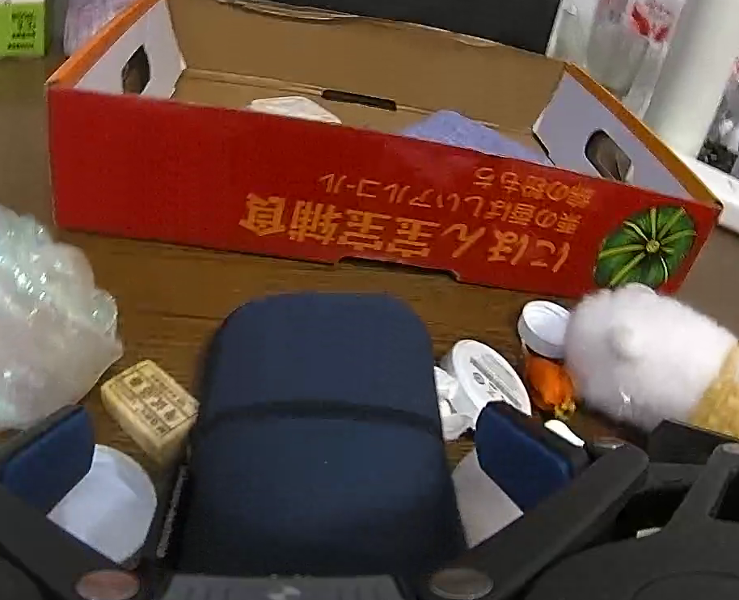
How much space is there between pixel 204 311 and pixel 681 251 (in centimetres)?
24.1

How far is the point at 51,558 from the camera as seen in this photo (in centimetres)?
6.1

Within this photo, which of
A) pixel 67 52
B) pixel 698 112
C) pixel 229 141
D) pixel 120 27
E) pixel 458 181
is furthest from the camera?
pixel 698 112

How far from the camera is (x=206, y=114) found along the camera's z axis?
8.66 inches

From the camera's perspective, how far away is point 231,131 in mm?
226

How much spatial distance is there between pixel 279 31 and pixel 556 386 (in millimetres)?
327

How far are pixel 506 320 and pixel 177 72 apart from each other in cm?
29.6

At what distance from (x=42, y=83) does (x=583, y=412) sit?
411 millimetres

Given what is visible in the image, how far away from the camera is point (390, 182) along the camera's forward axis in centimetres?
24.8

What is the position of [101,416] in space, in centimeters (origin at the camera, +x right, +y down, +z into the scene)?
(-8.8, 4.0, 18.5)

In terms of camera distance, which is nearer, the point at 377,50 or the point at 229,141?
the point at 229,141

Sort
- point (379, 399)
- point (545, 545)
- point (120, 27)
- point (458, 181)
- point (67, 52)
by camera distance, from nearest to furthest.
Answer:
point (545, 545) < point (379, 399) < point (458, 181) < point (120, 27) < point (67, 52)

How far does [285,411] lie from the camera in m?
0.156

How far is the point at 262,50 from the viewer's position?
42.2 cm

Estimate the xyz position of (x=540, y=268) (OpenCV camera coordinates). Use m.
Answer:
(0.084, -0.015, 0.289)

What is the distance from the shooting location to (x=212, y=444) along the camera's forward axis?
15.1cm

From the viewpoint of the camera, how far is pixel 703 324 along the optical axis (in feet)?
0.717

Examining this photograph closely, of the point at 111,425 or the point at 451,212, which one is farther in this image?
the point at 451,212

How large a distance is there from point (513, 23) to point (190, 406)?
0.398 m

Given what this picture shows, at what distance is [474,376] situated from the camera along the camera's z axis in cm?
21.1

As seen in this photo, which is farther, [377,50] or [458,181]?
[377,50]

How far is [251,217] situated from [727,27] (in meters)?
0.452

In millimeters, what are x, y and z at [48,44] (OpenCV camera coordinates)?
(-268, -217, 428)
